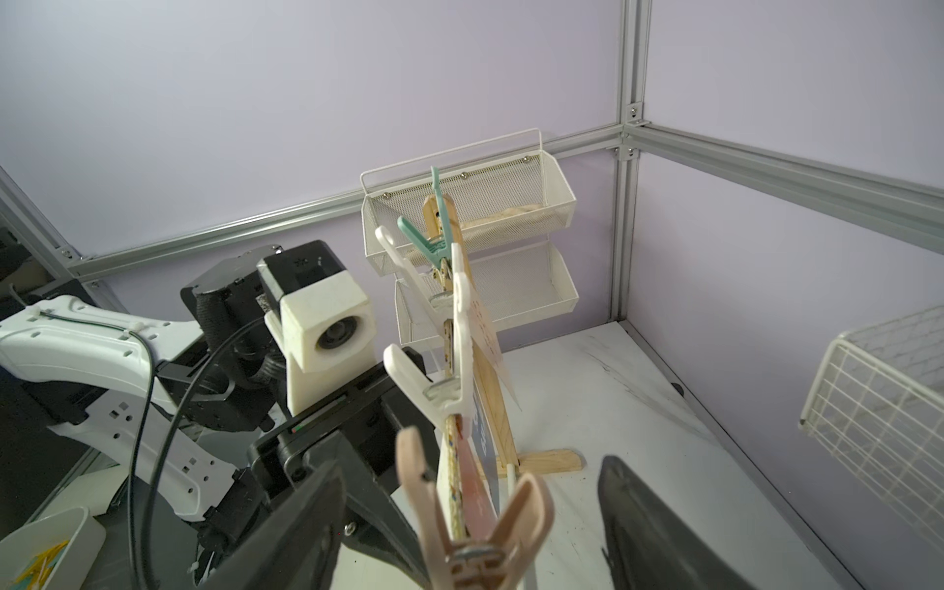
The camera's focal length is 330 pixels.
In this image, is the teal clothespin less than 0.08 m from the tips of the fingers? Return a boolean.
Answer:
False
